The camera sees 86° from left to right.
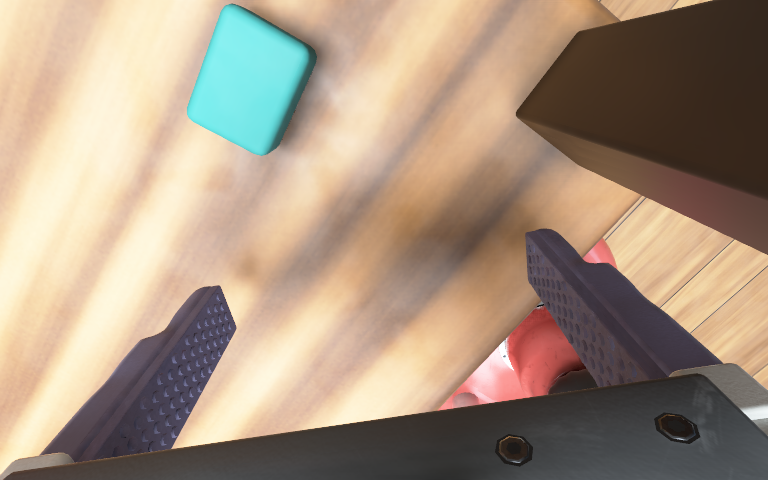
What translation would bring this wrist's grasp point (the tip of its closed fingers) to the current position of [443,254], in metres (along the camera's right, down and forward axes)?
(0.029, -0.009, 0.023)

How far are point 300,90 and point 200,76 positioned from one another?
0.031m

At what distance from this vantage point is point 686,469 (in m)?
0.048

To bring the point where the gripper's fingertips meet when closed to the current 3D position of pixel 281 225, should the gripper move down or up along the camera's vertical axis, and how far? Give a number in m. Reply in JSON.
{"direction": "up", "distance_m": 0.022}

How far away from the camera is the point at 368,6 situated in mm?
141

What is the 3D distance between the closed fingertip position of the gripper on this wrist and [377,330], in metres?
0.045

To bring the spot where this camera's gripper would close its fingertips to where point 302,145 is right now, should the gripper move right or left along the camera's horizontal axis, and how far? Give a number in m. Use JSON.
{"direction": "left", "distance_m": 0.028}

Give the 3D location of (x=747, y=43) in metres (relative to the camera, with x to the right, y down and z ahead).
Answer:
(0.060, -0.032, 0.068)

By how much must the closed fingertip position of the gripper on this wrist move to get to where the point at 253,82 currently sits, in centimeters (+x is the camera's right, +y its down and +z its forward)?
(-3.8, -6.6, -2.1)

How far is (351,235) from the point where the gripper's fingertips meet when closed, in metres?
0.028

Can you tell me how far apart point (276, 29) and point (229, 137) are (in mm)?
37

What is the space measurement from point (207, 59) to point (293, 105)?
29 millimetres

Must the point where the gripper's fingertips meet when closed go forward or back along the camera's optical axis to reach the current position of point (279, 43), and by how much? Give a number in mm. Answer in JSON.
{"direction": "back", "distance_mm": 25}

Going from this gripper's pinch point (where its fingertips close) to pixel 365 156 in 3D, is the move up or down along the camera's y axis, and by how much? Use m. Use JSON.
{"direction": "up", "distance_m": 0.048}

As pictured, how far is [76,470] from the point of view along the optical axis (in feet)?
0.214

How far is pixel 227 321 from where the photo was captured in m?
0.152

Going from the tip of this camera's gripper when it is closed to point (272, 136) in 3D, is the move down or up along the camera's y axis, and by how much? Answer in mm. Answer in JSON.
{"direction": "up", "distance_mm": 50}

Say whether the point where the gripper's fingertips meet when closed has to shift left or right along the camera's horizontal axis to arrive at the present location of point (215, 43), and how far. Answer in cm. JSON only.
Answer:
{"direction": "left", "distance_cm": 4.8}

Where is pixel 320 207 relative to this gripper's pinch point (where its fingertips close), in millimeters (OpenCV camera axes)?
(-22, -29, 16)

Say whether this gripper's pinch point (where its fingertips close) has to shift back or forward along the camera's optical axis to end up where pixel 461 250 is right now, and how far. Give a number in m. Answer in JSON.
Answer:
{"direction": "forward", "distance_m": 0.022}
